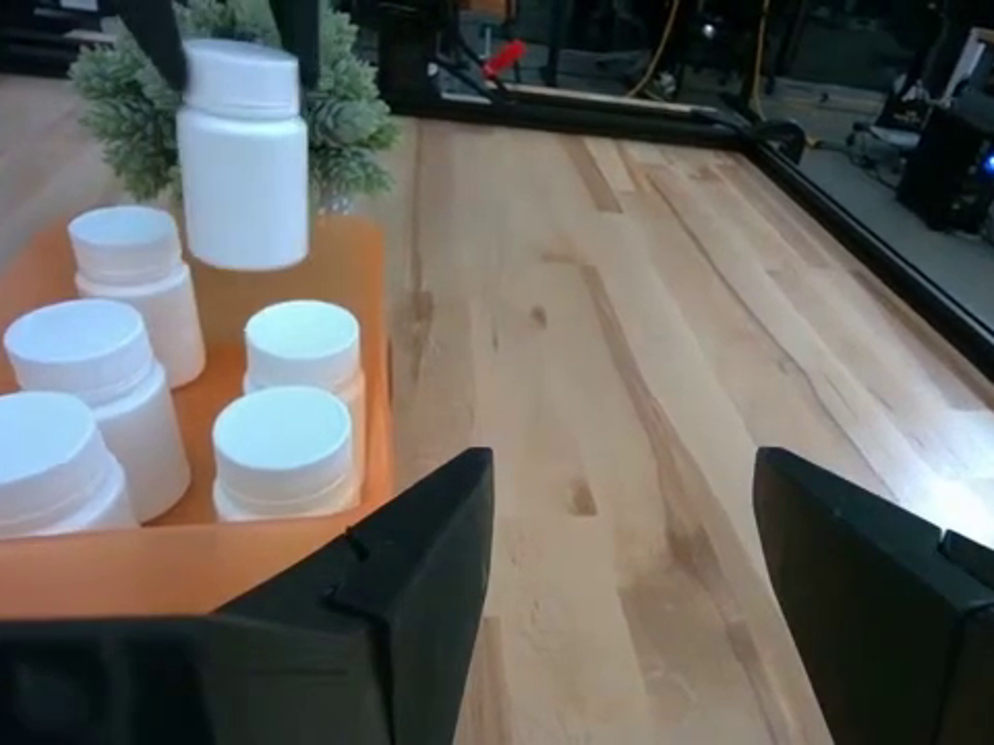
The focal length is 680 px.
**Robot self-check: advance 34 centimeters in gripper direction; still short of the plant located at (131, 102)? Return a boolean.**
false

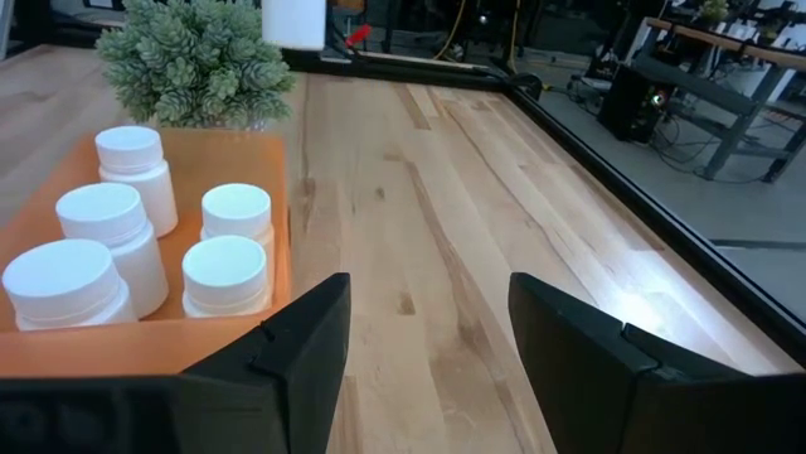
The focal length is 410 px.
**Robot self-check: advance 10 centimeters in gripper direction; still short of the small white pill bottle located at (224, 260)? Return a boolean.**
false

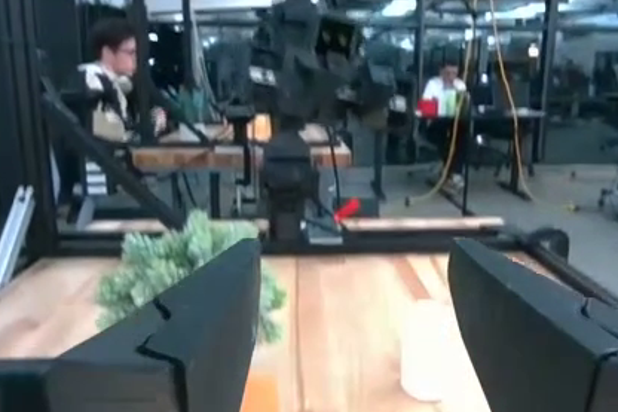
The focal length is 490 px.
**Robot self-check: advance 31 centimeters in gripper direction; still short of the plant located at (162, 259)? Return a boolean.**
false

